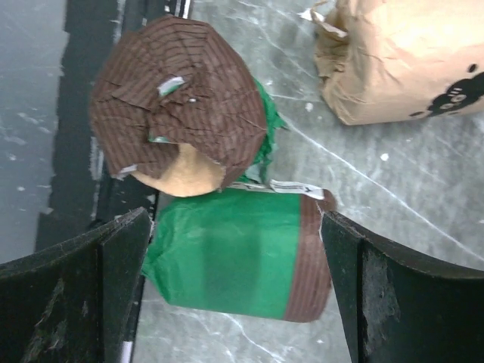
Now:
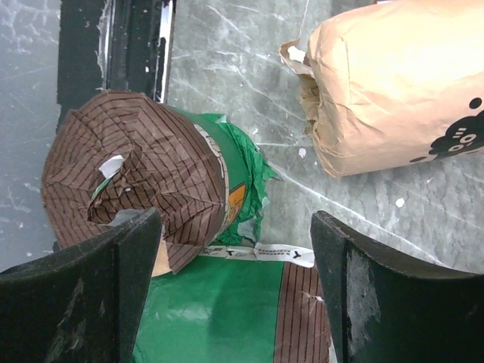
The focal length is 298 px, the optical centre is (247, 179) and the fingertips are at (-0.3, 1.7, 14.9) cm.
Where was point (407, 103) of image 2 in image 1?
[426, 62]
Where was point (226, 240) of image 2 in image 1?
[240, 179]
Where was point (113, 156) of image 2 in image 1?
[174, 77]
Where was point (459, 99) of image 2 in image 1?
[462, 63]
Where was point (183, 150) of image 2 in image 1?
[240, 78]
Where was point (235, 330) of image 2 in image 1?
[263, 244]
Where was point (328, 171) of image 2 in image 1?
[343, 118]
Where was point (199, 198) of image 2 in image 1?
[252, 123]
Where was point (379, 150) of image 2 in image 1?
[394, 100]
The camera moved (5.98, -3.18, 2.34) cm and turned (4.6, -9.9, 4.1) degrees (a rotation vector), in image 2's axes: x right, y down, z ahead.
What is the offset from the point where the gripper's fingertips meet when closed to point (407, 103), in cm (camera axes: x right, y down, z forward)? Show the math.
Match in image 1: (426, 62)
Lens distortion: small
Without the rotation = (426, 62) rotated by (-4.6, 9.9, -4.1) degrees = (488, 60)
Shift in x = 488 − 407 = 81 px
Pixels from centre = 488 − 247 = 241 px
Depth = (focal length × move right − pixels from centre × move ahead) / shift = (298 × 5.98 − 241 × 2.34) / 81 = (1782.04 − 563.94) / 81 = 1218.1 / 81 = 15.0 cm
Right of the camera = (x − centre x) × depth / focal length = (407 − 247) × 15.0 / 298 = 8.1 cm
Down from the camera = (y − centre y) × depth / focal length = (103 − 179) × 15.0 / 298 = -3.8 cm
From the fingertips = (right, down, depth) − fingertips = (8.1, -3.8, 15.0) − (-0.3, 1.7, 14.9) = (8.4, -5.5, 0.1) cm
Between the fingers? no
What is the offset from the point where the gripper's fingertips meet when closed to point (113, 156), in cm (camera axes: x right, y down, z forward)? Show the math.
Match in image 1: (174, 77)
Lens distortion: small
Without the rotation = (174, 77) rotated by (-4.6, 9.9, -4.1) degrees = (222, 109)
Shift in x = 222 − 113 = 109 px
Pixels from centre = 222 − 247 = -25 px
Depth = (focal length × move right − pixels from centre × move ahead) / shift = (298 × 5.98 − (-25) × 2.34) / 109 = (1782.04 − (-58.5)) / 109 = 1840.54 / 109 = 16.9 cm
Right of the camera = (x − centre x) × depth / focal length = (113 − 247) × 16.9 / 298 = -7.6 cm
Down from the camera = (y − centre y) × depth / focal length = (156 − 179) × 16.9 / 298 = -1.3 cm
From the fingertips = (right, down, depth) − fingertips = (-7.6, -1.3, 16.9) − (-0.3, 1.7, 14.9) = (-7.3, -3.0, 2.0) cm
Between the fingers? no
